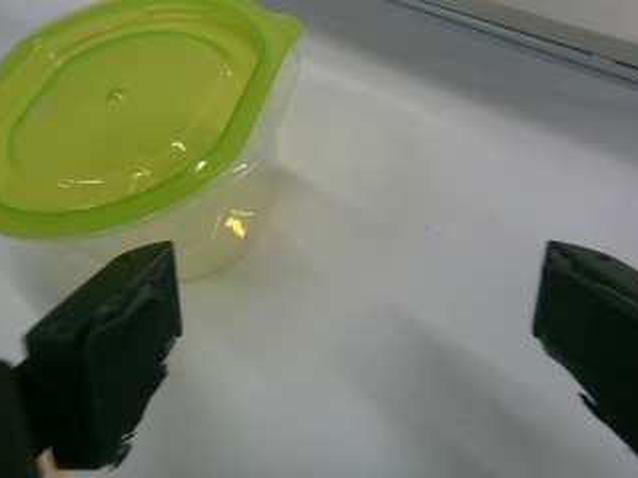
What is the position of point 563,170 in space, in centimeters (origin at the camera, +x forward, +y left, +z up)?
(16.3, -9.2, 2.6)

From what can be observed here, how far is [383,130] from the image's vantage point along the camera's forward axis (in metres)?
0.19

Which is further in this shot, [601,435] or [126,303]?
[601,435]

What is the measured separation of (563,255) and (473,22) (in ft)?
0.54

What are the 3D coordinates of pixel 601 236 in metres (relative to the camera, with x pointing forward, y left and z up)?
(0.147, -0.097, 0.001)

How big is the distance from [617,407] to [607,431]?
61 millimetres

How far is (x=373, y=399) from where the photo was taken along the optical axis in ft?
0.44

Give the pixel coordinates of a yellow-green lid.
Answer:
(112, 120)

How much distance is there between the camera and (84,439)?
2.52 inches

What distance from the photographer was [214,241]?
0.17 metres

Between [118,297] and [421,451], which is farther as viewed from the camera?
[421,451]

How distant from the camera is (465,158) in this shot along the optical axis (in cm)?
17.3

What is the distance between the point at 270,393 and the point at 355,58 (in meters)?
0.16

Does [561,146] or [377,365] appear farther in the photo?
[561,146]

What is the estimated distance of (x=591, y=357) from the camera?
77mm

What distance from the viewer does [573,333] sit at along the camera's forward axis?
8.1cm

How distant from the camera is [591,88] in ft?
0.59

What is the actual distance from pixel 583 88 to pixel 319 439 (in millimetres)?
174
